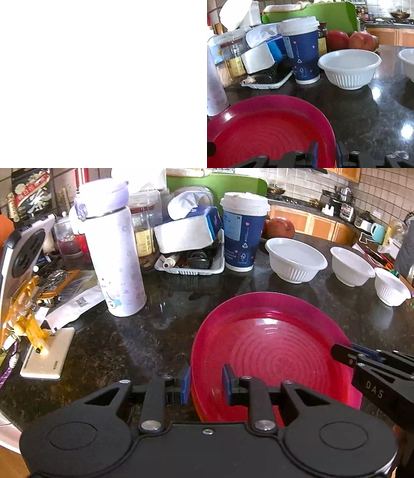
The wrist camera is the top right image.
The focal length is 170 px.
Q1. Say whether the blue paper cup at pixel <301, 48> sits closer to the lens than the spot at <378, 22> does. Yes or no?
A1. yes

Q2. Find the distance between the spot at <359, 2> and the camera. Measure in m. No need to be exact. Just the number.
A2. 2.55

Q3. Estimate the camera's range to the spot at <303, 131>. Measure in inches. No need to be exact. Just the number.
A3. 7

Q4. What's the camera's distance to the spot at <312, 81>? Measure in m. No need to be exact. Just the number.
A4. 0.38

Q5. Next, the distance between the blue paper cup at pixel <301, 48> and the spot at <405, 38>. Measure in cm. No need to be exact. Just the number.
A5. 236

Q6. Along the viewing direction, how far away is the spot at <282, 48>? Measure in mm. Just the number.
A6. 404

